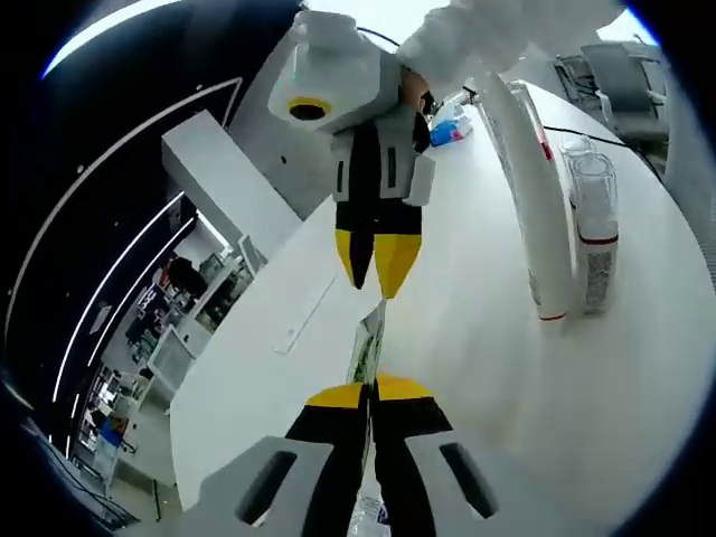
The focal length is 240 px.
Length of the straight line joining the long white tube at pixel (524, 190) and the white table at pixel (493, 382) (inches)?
5.7 in
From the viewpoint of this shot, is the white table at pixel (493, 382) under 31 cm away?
yes
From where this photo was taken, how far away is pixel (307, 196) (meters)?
3.365 m
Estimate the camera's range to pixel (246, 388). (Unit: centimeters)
35.1 cm
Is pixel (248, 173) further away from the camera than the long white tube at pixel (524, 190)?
yes
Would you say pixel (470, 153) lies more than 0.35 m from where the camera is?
yes
